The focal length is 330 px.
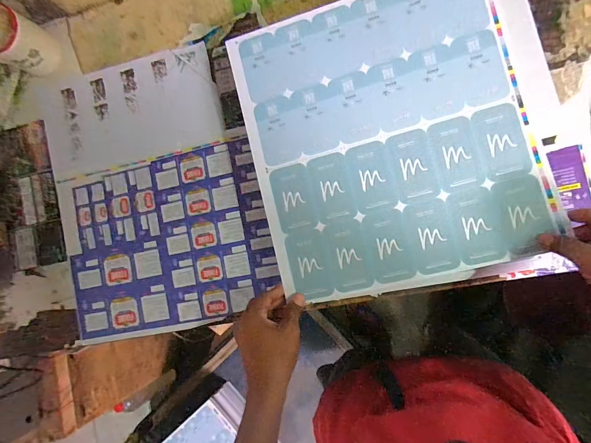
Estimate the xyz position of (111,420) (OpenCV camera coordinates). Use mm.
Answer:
(-859, 936, 1533)

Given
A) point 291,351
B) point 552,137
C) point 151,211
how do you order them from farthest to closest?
point 151,211 > point 552,137 > point 291,351

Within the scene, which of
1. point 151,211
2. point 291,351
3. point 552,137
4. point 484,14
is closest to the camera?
point 291,351

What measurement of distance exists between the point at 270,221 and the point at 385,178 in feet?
0.558

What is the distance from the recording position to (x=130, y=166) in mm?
619

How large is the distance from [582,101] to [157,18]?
69.9cm

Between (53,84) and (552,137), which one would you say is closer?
(552,137)

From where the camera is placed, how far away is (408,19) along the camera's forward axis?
45.2 centimetres

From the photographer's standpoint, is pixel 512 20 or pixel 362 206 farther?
pixel 512 20

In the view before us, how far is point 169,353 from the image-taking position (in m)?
1.422

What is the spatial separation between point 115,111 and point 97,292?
0.337m

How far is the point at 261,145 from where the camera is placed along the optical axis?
487mm

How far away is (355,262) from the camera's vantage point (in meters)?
0.445

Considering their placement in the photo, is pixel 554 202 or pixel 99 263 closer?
pixel 554 202

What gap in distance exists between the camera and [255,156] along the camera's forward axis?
1.597 feet

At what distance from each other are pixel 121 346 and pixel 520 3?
4.453ft

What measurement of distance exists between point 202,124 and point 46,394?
835mm

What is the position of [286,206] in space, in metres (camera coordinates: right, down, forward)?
(-0.011, -0.020, 0.472)

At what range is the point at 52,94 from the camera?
0.646 meters

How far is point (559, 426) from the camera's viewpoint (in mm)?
438

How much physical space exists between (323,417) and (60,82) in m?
0.779

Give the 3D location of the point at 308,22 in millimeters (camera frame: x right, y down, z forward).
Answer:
(19, -279, 482)

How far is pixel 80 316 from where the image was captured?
616 mm
